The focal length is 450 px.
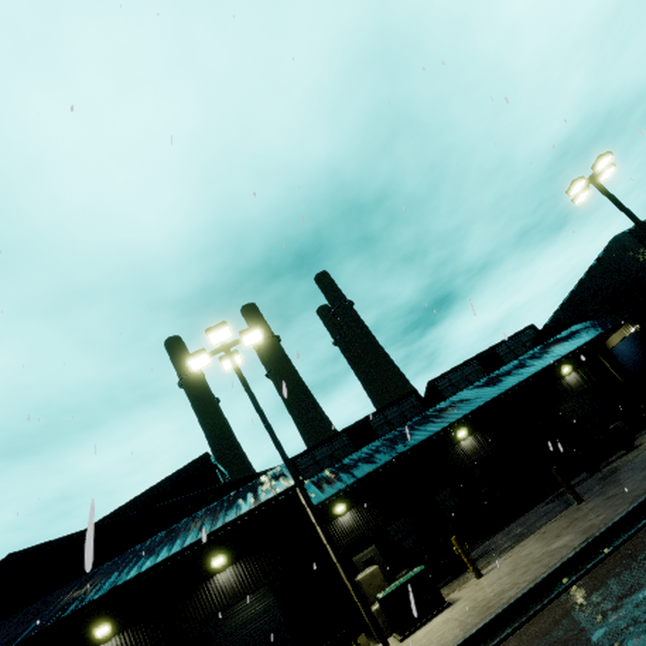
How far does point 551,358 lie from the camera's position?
25546 mm

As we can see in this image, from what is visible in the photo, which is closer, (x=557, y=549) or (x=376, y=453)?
(x=557, y=549)

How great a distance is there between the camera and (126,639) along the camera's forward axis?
18.4 meters

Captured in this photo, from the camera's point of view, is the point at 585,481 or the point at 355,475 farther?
the point at 355,475

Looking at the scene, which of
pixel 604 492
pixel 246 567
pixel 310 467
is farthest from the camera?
pixel 310 467

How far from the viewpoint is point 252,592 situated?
63.3 ft

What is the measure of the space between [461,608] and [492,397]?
627 inches

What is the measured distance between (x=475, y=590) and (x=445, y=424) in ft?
44.1

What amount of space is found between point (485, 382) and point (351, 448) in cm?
1045

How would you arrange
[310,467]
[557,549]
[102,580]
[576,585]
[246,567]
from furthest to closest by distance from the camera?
[310,467], [246,567], [102,580], [557,549], [576,585]

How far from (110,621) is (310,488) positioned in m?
10.6

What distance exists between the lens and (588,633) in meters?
4.75

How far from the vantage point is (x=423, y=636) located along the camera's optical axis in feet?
29.0

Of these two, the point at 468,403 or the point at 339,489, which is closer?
the point at 339,489

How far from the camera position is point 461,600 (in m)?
9.87

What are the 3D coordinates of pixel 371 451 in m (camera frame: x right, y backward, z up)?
(2.97, -26.08, -7.84)

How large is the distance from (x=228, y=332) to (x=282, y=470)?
883 cm

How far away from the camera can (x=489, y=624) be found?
22.2 ft

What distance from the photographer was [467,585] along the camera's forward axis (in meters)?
11.1

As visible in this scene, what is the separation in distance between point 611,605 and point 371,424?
89.9 feet

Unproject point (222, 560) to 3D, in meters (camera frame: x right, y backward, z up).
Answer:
(-4.35, -19.63, -10.67)

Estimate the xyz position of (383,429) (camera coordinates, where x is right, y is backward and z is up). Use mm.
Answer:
(4591, -32132, -7989)

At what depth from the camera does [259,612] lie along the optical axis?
18.8 meters
